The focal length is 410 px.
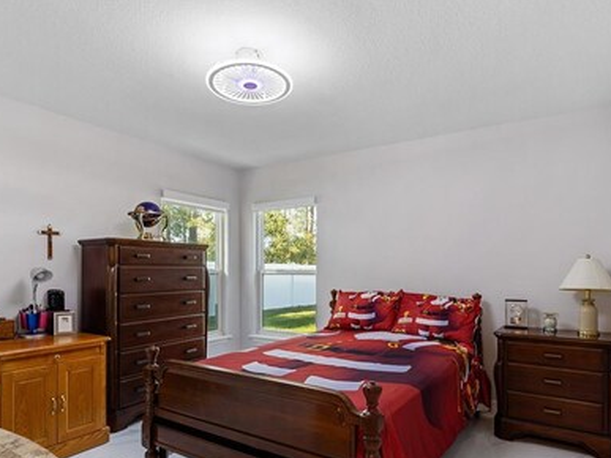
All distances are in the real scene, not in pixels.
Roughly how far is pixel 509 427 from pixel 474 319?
2.71 ft

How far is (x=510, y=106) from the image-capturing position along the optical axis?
3.10 m

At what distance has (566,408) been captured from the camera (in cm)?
255

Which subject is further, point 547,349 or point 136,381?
point 136,381

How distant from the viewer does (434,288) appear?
367 cm

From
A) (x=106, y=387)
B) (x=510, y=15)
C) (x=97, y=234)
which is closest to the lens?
(x=510, y=15)

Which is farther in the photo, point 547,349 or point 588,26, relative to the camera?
point 547,349

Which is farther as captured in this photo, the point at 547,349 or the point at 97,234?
the point at 97,234

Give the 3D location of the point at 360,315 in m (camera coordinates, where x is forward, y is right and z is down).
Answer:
(3.57, 0.51, 0.79)

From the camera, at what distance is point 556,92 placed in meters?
2.84

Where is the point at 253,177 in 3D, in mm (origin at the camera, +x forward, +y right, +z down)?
(5026, -603, -581)

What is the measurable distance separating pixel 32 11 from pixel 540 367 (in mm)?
3630

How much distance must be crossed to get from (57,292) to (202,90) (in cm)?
194

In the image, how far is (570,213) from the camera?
310 centimetres

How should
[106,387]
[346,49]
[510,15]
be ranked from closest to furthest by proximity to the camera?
[510,15]
[346,49]
[106,387]

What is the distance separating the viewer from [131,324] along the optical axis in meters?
3.32

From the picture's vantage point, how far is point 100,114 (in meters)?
3.48

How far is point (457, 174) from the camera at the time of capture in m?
3.66

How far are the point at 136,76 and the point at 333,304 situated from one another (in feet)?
8.13

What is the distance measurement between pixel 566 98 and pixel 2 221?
4.18 m

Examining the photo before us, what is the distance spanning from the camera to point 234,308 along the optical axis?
491cm

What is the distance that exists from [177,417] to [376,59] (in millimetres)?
2384

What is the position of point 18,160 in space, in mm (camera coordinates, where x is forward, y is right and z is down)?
(3249, -2122, -482)
